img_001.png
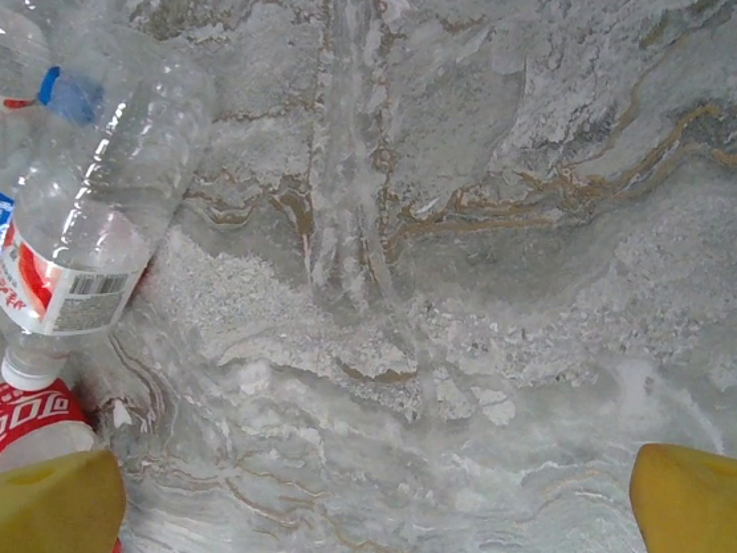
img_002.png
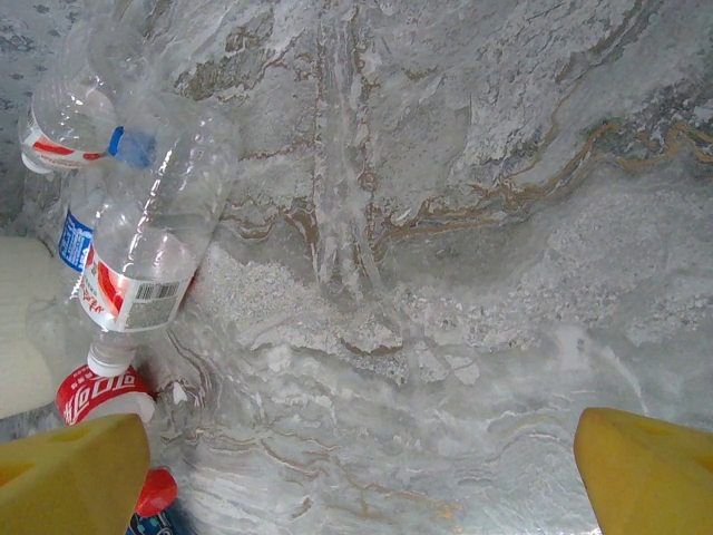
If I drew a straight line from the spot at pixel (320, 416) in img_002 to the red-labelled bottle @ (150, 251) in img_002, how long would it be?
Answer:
about 5.9 inches
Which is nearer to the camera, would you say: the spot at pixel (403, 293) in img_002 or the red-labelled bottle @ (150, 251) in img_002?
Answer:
the spot at pixel (403, 293) in img_002
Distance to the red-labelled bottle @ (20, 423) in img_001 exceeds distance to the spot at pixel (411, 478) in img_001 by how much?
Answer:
about 4.2 inches
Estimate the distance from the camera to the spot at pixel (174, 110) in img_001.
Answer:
about 9.6 inches
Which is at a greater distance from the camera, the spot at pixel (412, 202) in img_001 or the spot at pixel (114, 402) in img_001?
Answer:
the spot at pixel (114, 402) in img_001
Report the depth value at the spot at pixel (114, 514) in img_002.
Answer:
about 3.2 inches
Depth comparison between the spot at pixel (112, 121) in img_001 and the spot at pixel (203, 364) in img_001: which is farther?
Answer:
the spot at pixel (203, 364) in img_001
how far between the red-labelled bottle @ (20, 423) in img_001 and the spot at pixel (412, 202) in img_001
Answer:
about 10.9 inches
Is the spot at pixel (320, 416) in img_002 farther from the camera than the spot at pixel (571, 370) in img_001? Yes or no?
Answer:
yes
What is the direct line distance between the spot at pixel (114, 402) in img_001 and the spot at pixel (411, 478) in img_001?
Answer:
about 8.8 inches
